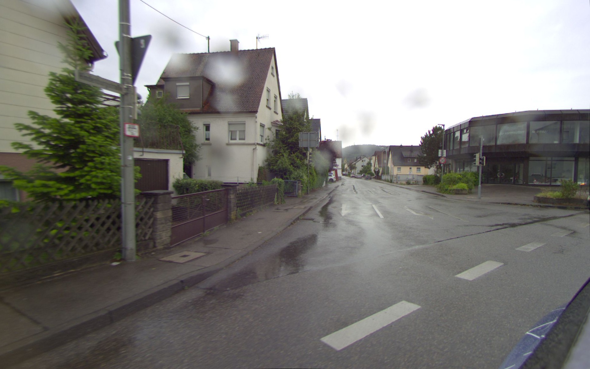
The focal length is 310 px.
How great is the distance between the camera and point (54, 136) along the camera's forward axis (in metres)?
5.20

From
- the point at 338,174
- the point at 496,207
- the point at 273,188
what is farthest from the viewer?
the point at 338,174

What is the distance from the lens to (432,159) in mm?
43990

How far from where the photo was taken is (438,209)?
45.3 feet

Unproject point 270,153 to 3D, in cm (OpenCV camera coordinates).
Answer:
(-163, -204, 2387)

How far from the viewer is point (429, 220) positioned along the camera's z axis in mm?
10471

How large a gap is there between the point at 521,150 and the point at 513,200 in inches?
572

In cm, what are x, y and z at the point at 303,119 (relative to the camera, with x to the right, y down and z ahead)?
(97, -476, 2450)

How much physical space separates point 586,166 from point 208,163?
119 ft

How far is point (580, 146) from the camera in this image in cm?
2839

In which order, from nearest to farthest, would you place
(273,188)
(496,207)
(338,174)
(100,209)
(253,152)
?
(100,209), (273,188), (496,207), (253,152), (338,174)

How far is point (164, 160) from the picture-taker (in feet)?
34.2

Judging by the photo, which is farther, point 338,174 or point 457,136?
point 338,174

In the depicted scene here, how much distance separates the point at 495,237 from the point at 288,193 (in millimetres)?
13596

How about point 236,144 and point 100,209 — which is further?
point 236,144

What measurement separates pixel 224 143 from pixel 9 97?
47.1 feet

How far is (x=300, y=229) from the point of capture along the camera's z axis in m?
8.47

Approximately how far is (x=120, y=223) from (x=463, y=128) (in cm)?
4192

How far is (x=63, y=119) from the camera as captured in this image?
4.94 m

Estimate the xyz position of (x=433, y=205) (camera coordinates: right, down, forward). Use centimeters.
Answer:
(670, 113, 1431)

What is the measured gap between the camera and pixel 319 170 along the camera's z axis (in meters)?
29.0

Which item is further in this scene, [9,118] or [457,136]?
[457,136]

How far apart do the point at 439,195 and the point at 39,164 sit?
23.5 metres
